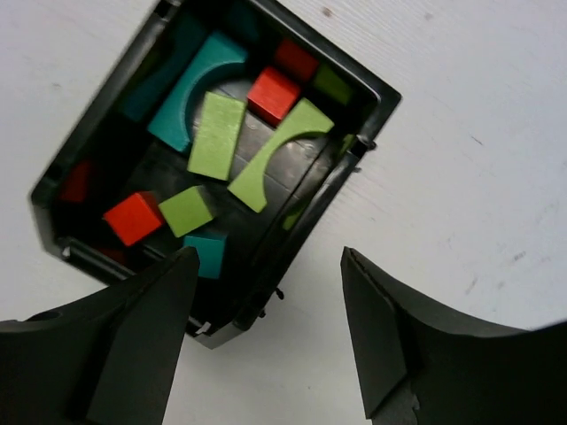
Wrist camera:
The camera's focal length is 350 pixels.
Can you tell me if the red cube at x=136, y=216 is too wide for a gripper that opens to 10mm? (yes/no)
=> yes
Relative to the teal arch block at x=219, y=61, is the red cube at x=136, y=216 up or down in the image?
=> down
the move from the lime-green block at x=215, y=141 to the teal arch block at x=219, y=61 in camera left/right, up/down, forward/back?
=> right 3mm / up 47mm / back 5mm
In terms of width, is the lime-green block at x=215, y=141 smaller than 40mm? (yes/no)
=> yes
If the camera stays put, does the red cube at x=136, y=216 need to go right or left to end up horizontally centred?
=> right
